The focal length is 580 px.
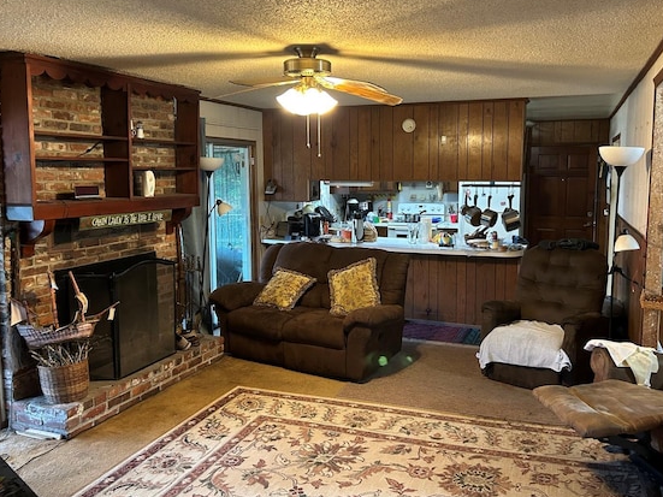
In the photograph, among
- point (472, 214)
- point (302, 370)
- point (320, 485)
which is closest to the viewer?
point (320, 485)

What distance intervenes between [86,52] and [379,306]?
268 centimetres

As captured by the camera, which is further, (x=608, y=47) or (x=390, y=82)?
(x=390, y=82)

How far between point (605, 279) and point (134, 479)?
11.7 ft

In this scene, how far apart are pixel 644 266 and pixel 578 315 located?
0.71 meters

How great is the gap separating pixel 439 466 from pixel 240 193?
4.14 m

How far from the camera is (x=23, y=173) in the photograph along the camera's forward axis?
3.56 metres

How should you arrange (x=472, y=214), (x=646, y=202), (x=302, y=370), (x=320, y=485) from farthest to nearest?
(x=472, y=214) > (x=302, y=370) > (x=646, y=202) > (x=320, y=485)

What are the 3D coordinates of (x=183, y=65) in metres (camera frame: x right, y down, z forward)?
(-0.99, -1.23, 3.91)

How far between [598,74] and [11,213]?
162 inches

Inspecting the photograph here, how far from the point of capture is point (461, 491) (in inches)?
113

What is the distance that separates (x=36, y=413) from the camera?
3612 mm

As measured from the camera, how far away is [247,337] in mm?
4886

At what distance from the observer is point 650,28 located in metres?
2.88

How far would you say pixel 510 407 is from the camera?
3.91 meters

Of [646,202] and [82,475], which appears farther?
[646,202]

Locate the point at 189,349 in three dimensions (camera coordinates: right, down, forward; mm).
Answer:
(-1130, 803, 4697)

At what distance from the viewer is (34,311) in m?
3.80

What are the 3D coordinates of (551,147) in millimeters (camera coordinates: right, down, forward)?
(3003, -1379, 7815)

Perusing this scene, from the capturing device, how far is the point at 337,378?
4432 mm

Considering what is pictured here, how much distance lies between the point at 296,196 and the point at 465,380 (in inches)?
124

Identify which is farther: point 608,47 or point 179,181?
point 179,181

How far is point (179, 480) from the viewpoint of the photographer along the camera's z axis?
9.97 feet
